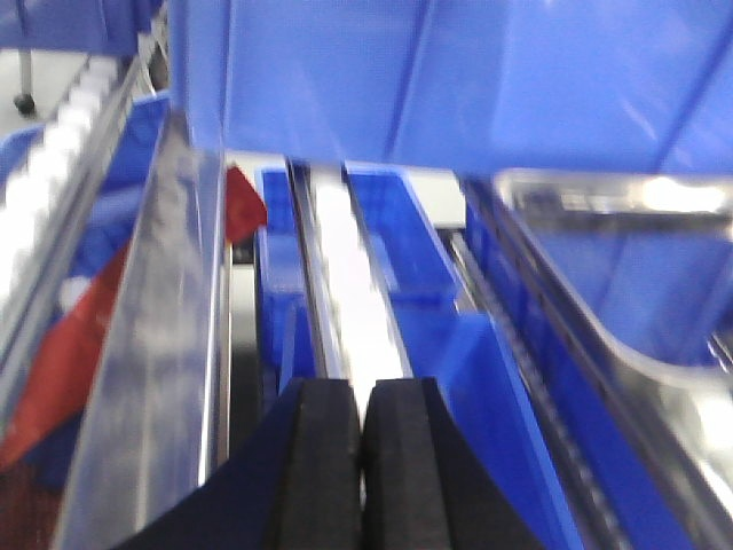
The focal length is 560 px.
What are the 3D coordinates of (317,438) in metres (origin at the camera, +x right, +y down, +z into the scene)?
(-0.006, 0.031, 0.091)

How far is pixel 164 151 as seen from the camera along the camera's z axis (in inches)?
14.09

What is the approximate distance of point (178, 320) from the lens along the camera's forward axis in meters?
0.249

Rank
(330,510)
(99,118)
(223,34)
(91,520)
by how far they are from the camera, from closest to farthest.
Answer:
(330,510) < (91,520) < (223,34) < (99,118)

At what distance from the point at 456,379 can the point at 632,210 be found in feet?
1.913

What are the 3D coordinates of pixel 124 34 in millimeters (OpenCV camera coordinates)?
(-220, -202, 545)

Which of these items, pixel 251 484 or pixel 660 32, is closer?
pixel 251 484

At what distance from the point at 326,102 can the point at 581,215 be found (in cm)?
18.9

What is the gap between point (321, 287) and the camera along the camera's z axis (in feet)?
0.981

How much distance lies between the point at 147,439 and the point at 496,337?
0.714 m

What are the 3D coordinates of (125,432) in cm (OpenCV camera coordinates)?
(-8.2, 6.7, 20.3)

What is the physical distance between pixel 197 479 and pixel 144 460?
0.020 meters

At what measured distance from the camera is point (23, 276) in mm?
276

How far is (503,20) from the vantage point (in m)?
0.313

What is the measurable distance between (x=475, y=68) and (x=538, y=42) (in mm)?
37

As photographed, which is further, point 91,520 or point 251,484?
point 91,520

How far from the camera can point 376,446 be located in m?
0.090

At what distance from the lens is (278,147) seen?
356 mm

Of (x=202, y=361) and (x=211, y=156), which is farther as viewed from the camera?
(x=211, y=156)

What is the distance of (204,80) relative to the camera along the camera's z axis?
0.327 meters

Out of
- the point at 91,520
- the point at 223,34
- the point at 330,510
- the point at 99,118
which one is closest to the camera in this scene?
the point at 330,510

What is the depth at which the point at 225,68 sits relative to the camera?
32.2 cm

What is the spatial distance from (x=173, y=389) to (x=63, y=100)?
34.2cm
